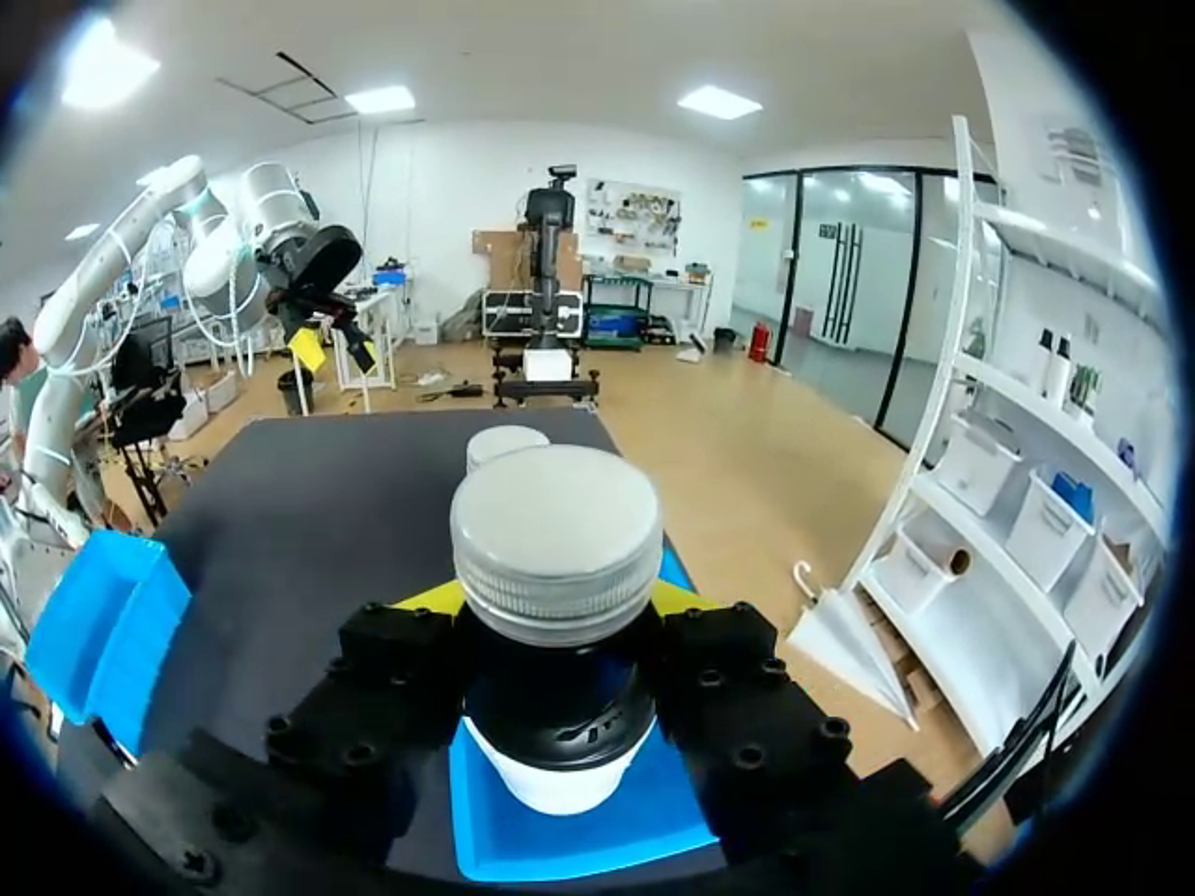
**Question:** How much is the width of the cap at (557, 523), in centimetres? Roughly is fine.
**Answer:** 4 centimetres or so.

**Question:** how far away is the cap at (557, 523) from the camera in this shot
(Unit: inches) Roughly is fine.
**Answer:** 3 inches.

